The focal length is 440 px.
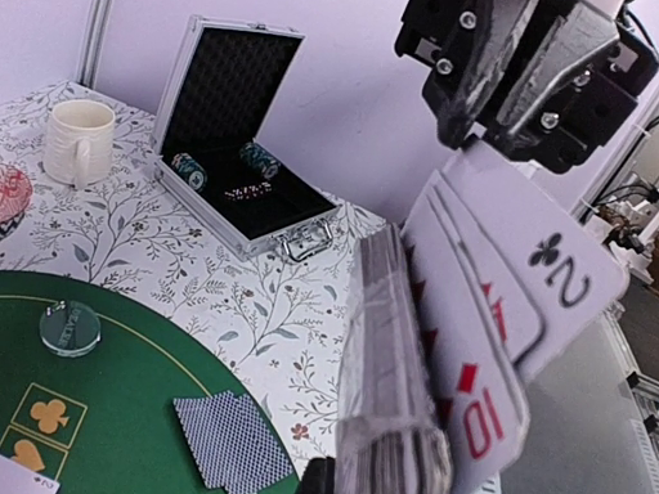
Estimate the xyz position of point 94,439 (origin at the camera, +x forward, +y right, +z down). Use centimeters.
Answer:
(29.6, -19.1, 15.2)

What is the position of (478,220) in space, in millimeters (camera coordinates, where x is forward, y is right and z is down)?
(88, 31, -6)

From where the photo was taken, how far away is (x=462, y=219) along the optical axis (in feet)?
0.305

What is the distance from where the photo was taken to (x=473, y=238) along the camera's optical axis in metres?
0.086

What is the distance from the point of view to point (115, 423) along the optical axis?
1.032 ft

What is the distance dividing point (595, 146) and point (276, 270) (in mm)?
443

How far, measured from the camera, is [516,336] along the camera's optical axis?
0.061 m

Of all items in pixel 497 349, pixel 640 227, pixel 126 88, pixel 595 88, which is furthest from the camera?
pixel 640 227

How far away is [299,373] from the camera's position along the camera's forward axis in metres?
0.441

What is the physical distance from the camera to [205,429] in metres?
0.344

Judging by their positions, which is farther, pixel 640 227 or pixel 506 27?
pixel 640 227

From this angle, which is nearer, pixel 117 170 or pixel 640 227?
pixel 117 170

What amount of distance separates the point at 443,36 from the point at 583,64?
0.224ft

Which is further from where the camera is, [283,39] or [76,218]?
[283,39]

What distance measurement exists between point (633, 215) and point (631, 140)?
0.518 meters

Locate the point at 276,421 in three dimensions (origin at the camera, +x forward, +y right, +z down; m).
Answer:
(0.385, -0.051, 0.162)

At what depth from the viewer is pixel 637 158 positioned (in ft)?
2.182

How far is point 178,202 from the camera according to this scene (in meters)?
0.581

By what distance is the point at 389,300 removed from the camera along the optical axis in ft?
0.282

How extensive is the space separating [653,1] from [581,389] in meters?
0.688

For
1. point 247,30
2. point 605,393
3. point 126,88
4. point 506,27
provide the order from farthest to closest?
point 126,88 > point 605,393 > point 247,30 > point 506,27

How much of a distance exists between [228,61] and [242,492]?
520mm

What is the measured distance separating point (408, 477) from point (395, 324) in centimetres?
3.2
